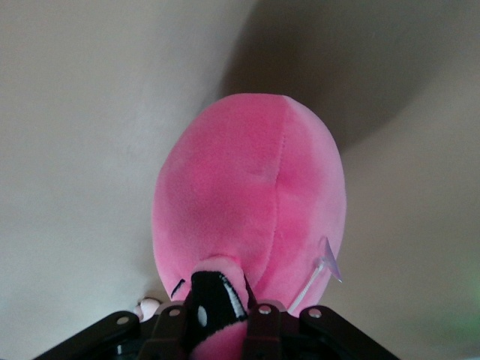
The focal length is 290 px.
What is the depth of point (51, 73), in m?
0.279
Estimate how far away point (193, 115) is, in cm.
29.6
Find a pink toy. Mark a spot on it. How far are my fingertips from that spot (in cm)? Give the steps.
Where the fingertips would meet: pixel (222, 286), depth ≈ 16.4 cm
Pink toy: pixel (250, 202), depth ≈ 14.0 cm
Forward = object depth - fingertip depth = 14.0 - 16.4 = -2.4 cm
Right of the fingertips ≈ 1.5 cm
Down from the fingertips ≈ -4.9 cm
Total distance = √(forward² + right² + down²) = √((-2.4)² + 1.5² + (-4.9)²) = 5.7 cm
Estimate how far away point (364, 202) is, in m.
0.357
